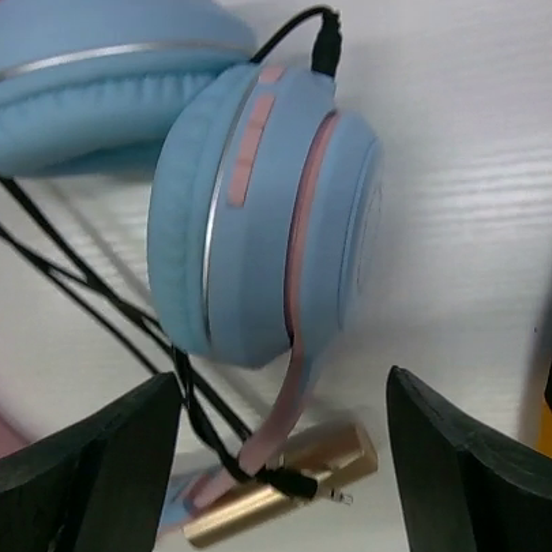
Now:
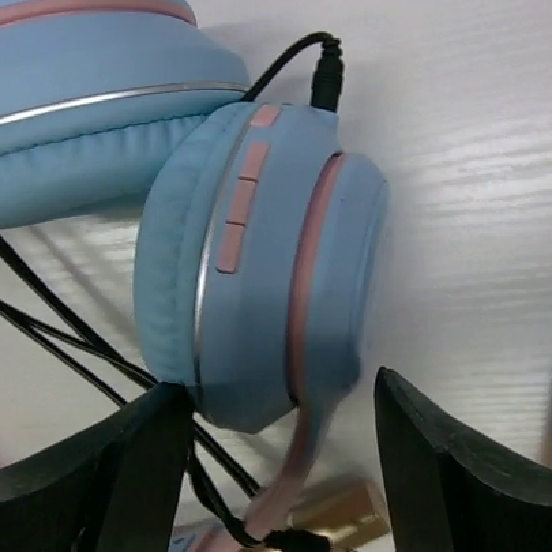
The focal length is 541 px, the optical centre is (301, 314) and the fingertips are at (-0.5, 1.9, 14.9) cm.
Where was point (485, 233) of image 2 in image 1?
[468, 203]
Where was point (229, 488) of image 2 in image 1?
[224, 431]
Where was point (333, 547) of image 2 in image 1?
[319, 487]
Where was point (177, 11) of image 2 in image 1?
out of view
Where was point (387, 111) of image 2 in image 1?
[383, 88]
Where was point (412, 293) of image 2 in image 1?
[400, 253]
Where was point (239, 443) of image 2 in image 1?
[233, 389]
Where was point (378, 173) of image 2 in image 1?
[369, 131]
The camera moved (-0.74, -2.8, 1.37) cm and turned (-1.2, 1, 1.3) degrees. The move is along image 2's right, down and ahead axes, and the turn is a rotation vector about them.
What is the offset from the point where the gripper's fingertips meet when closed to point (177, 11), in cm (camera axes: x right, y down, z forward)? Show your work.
In image 1: out of view, so can't triangulate
Depth by eye ≈ 13.4 cm
Right of the camera = (x − centre x) × depth ÷ focal length = (177 − 301) × 13.4 ÷ 541 = -3.1 cm
Down from the camera = (y − centre y) × depth ÷ focal length = (11 − 314) × 13.4 ÷ 541 = -7.5 cm
From the fingertips = (right, down, depth) − fingertips = (-3.1, -7.5, 13.4) − (-0.5, 1.9, 14.9) = (-2.6, -9.4, -1.5) cm
Would closing now pinch that exact spot? no
